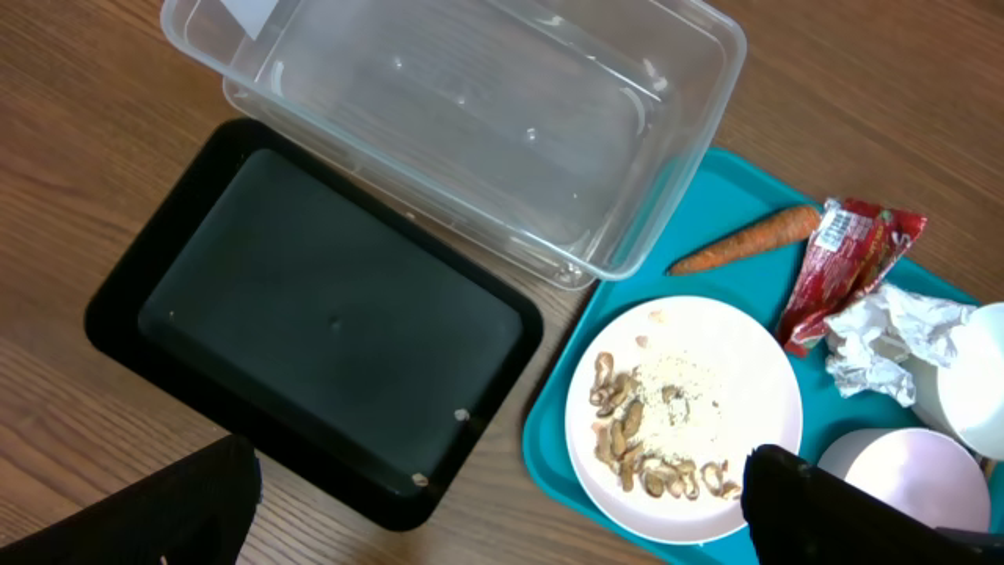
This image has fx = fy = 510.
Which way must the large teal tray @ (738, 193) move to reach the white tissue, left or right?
right

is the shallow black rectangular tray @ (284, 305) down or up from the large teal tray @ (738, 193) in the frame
down

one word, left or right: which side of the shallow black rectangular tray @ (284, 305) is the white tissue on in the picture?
right

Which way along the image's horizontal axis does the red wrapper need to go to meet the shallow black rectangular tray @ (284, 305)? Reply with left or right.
left

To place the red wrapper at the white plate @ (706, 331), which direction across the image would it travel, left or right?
left

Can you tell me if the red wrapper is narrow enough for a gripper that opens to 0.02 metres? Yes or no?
no

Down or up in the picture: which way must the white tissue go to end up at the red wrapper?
up

